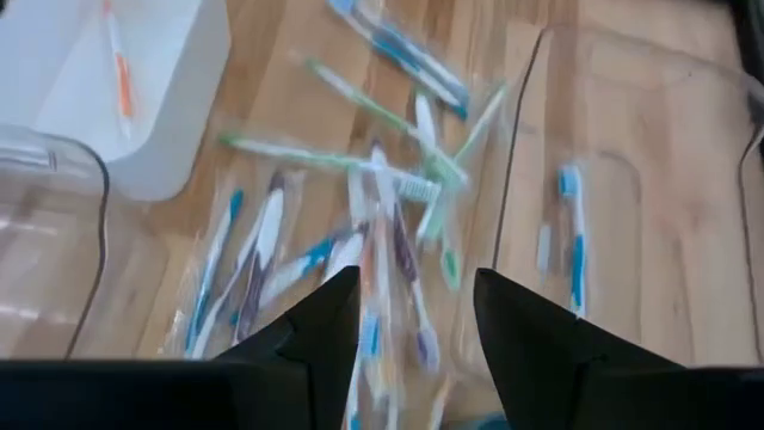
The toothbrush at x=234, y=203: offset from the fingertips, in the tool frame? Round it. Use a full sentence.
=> The TCP reaches the toothbrush at x=234, y=203 after a tool-frame translation of 12 centimeters left, 4 centimeters down and 19 centimeters forward.
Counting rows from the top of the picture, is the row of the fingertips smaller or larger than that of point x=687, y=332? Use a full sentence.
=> The row number is smaller for the fingertips.
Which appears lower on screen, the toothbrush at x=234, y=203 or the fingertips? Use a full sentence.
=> In the photo, the fingertips appear lower than the toothbrush at x=234, y=203.
